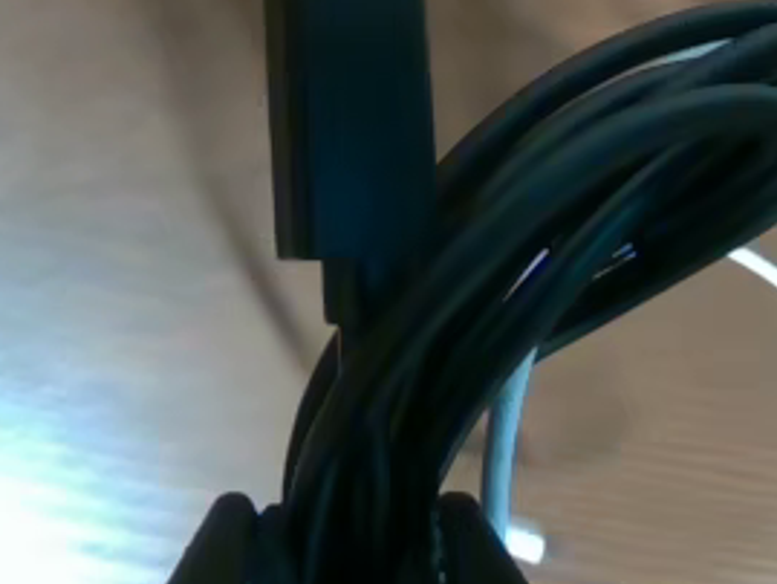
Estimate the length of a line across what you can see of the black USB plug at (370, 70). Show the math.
Physical span: about 1.7 cm
Opposite edges: (266, 76), (428, 67)
Span in the image = sqrt((428 - 266)^2 + (76 - 67)^2) = 162 px
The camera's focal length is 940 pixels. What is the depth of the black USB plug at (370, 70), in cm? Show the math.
Depth = focal length * physical span / span in the image = 940 * 1.7 / 162 = 9.9 cm
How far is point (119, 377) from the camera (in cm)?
22.6
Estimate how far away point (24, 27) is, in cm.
20.6
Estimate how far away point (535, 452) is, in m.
0.269
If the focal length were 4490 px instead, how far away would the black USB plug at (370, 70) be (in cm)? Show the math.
Depth = focal length * physical span / span in the image = 4490 * 1.7 / 162 = 47.1 cm
